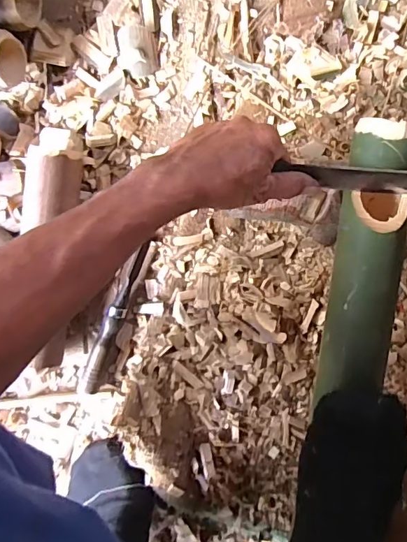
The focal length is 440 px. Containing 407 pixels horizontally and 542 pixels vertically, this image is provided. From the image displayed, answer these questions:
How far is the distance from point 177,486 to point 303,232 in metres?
0.326

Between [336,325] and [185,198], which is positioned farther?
[336,325]

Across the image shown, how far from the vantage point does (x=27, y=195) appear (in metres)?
0.530

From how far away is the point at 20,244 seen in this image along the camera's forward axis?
0.311 meters

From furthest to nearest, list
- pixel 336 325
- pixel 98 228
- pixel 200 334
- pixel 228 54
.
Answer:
1. pixel 200 334
2. pixel 228 54
3. pixel 336 325
4. pixel 98 228

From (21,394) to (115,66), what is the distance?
0.412m

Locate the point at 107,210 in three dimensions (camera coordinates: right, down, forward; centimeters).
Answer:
(-6.7, -4.5, 32.8)

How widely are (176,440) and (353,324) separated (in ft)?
0.864

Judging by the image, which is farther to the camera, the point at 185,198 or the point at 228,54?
the point at 228,54

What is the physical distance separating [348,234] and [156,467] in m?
0.348

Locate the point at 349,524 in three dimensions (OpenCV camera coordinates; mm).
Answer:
(121, 201, 392)

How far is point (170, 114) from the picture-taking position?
1.745 feet

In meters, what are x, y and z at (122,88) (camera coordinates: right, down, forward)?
(-0.099, -0.223, 0.525)

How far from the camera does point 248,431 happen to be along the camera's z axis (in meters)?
0.575

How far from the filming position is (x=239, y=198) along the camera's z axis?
1.226 ft

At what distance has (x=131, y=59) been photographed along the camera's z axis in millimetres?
514

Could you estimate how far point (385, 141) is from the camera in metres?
0.384

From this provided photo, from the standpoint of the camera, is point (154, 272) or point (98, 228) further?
point (154, 272)

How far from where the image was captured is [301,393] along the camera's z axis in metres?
0.556

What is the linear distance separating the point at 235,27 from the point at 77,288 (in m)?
0.368

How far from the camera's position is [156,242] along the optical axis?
559 mm

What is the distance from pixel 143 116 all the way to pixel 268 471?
455 millimetres

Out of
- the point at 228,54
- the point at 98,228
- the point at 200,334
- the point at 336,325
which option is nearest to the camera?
the point at 98,228
